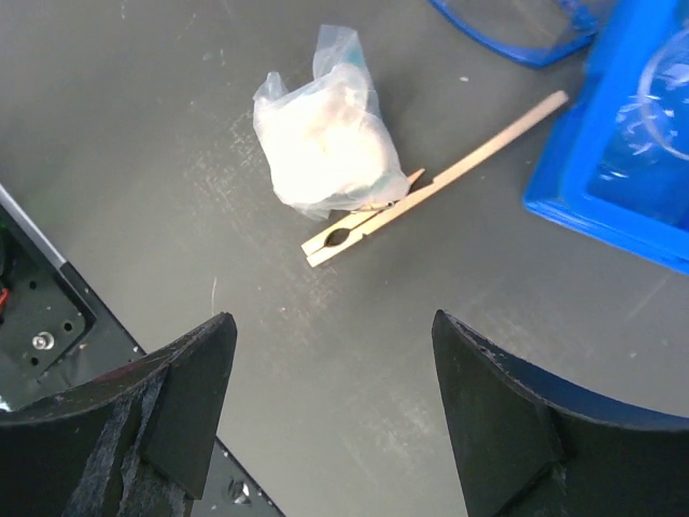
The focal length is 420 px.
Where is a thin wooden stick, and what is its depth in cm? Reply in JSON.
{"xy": [553, 101], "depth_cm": 23.7}
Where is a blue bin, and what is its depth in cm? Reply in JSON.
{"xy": [622, 51], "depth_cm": 16.5}
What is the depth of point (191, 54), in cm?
27.7
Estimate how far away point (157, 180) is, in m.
0.290
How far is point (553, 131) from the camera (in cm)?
24.2
